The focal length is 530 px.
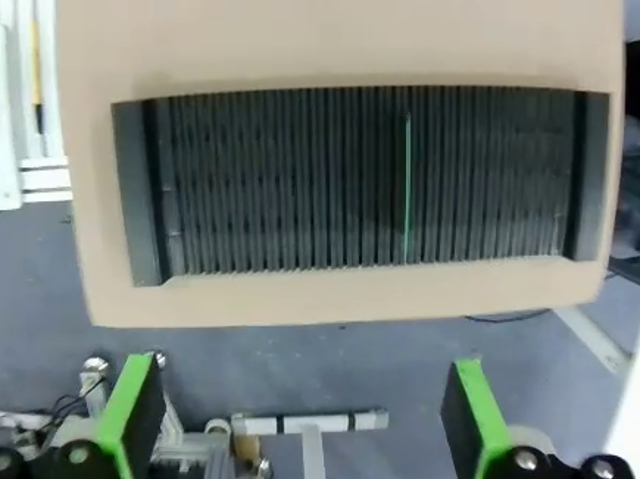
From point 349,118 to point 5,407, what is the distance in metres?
1.781

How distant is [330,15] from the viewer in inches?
18.39

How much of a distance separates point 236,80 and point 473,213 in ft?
0.879

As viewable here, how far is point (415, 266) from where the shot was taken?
0.548 metres

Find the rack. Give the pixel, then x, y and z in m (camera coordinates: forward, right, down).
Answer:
(267,179), at (0.490, -0.050, -0.056)

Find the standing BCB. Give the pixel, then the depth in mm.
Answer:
(406, 185), 503 mm

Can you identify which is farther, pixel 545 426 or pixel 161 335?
pixel 545 426

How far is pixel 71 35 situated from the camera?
1.480ft

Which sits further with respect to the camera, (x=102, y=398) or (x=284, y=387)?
(x=284, y=387)

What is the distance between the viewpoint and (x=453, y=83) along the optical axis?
0.495m

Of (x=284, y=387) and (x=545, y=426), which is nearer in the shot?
(x=284, y=387)

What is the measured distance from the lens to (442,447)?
70.22 inches

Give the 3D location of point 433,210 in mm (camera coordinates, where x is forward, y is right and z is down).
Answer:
(512, 112, -28)

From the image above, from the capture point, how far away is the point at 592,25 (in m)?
0.482

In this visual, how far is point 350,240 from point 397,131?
0.378ft

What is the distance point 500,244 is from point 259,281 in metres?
0.255

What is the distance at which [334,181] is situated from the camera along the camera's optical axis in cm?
49.6

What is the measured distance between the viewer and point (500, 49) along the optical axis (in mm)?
487

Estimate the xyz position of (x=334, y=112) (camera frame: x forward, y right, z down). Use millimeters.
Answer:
(475, 14, -117)
